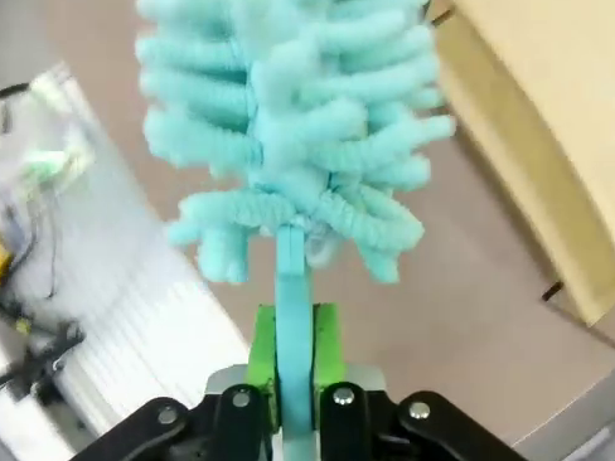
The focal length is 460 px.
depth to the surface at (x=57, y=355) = 68.6 cm
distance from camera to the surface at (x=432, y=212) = 64.0 cm
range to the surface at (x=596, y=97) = 28.4 cm
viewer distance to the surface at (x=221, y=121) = 11.0 cm
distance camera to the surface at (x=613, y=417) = 146.0 cm
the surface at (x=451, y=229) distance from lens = 63.9 cm
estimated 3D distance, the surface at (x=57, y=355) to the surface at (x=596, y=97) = 82.8 cm
